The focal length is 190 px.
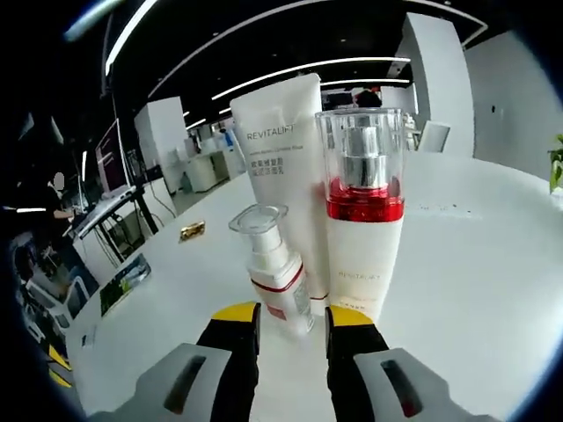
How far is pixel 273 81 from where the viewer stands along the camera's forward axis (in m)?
3.912

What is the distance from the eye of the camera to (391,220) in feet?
0.238

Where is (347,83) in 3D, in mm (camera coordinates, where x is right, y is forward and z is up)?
(1443, 3837, 3687)

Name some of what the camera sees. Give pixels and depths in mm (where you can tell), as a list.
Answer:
- red band (281, 289)
- white Revitalift tube (281, 168): 96 mm
- white table (475, 264)

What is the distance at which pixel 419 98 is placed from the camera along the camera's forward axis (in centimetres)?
174.0

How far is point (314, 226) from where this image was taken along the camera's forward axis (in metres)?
0.108

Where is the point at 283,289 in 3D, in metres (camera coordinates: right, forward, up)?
(-0.005, 0.101, -0.039)

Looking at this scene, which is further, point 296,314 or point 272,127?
point 296,314

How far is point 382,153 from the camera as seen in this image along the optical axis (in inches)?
2.65

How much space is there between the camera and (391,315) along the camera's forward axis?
0.141m

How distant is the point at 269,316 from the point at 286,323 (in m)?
0.053

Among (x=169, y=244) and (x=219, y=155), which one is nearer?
(x=169, y=244)

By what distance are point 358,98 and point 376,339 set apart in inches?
185.05

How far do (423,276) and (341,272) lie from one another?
14.1 centimetres

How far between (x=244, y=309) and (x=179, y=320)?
154 millimetres

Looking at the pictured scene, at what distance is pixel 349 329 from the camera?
76 millimetres

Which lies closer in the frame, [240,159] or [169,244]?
[169,244]

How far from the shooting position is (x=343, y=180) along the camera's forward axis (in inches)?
3.29
